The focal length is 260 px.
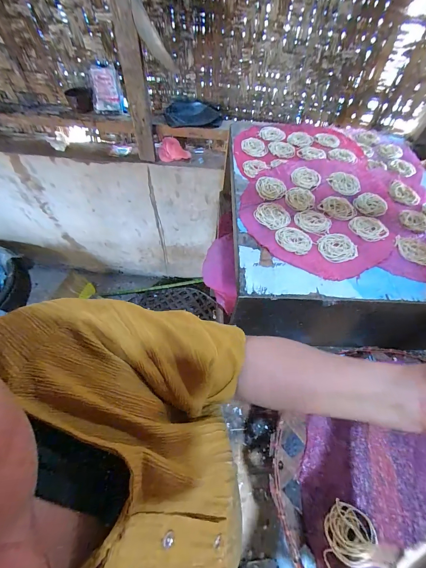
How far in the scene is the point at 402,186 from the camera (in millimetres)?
647

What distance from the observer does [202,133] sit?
3.124 feet

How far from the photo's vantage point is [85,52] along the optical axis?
85.1 cm

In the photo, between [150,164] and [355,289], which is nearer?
[355,289]

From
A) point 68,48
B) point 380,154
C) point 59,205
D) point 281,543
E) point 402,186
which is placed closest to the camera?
point 281,543

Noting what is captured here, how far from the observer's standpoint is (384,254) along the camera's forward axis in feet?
1.738

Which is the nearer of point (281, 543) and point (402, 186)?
point (281, 543)

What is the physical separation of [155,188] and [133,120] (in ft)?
0.886

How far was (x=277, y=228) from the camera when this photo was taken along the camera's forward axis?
55.4cm

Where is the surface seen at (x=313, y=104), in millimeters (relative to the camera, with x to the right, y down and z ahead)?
(363, -650, 955)

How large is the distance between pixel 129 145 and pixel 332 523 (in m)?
1.230

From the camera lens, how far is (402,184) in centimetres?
65.1

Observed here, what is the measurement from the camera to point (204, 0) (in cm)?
75.5

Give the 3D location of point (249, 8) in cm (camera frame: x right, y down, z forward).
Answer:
(10.8, -81.1, 77.6)

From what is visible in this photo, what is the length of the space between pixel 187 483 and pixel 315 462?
0.779 ft

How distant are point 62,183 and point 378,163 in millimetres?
1137

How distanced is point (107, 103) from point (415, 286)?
1.082 m

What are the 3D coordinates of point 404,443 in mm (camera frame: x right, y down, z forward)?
(276, 230, 379)

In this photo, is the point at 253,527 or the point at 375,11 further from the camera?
the point at 375,11

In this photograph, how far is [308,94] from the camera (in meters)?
0.935

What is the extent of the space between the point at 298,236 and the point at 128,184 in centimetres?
79.2

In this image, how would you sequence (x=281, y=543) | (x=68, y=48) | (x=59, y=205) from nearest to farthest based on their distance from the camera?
(x=281, y=543) < (x=68, y=48) < (x=59, y=205)

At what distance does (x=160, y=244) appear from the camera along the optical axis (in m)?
1.406
